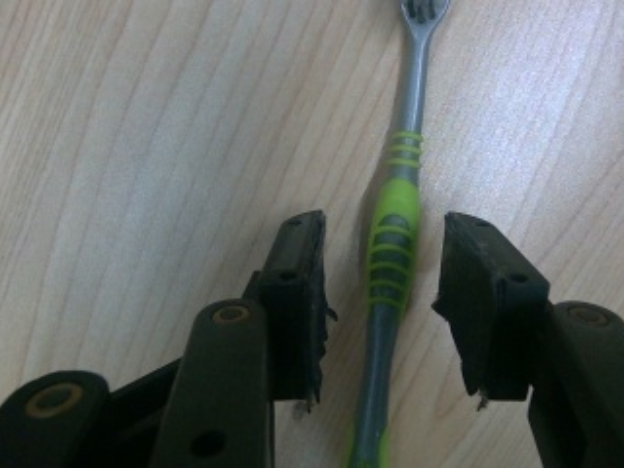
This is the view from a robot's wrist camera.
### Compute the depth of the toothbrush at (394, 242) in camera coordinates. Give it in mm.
102

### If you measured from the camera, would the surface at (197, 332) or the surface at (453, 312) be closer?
surface at (197, 332)

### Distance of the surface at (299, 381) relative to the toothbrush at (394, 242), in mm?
42

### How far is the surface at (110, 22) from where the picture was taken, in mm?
115

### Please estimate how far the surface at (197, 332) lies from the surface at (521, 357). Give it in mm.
55

